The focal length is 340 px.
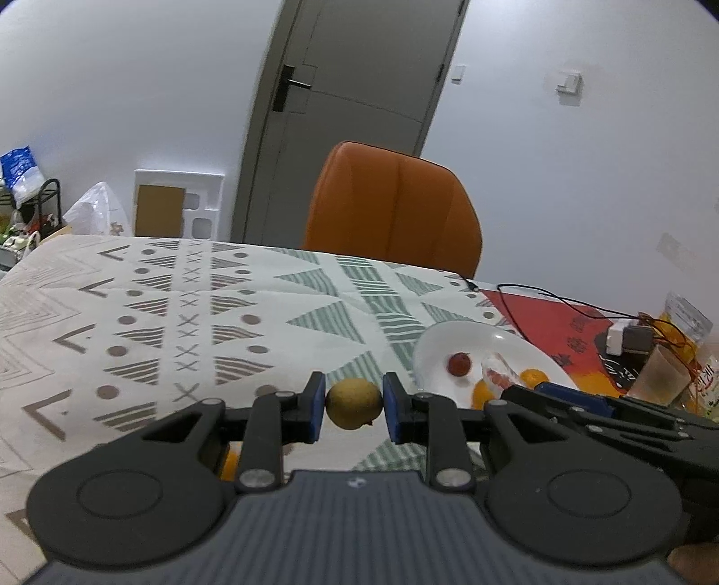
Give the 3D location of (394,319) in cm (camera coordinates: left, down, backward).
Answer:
(-4.4, 1.9, -38.7)

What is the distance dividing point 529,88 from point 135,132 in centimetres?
167.4

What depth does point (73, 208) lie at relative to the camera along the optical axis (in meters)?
1.057

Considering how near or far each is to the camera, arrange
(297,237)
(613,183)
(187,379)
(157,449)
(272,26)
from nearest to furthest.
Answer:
(157,449)
(187,379)
(613,183)
(272,26)
(297,237)

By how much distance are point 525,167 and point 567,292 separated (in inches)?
18.49

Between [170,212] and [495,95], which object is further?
[170,212]

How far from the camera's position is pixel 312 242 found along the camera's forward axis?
64.1cm

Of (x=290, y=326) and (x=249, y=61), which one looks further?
(x=249, y=61)

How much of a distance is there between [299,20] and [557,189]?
1.296 m

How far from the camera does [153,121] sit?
3.826 feet

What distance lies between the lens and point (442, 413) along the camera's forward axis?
0.296ft

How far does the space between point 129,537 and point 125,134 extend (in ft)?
5.642

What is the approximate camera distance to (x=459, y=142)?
1.358 meters

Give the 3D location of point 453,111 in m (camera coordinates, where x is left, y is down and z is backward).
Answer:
(-0.469, -0.916, -1.390)

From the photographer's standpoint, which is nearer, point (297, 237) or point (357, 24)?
point (357, 24)

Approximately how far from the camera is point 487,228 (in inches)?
47.52

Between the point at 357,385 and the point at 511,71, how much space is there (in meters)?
1.447

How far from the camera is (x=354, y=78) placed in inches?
53.00

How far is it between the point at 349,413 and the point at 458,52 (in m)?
1.859

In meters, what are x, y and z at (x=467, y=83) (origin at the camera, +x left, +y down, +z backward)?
(-0.523, -1.026, -1.277)

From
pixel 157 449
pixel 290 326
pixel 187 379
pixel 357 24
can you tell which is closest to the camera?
pixel 157 449

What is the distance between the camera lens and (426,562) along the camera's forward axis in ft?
0.127

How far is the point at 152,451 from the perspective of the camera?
0.061 m
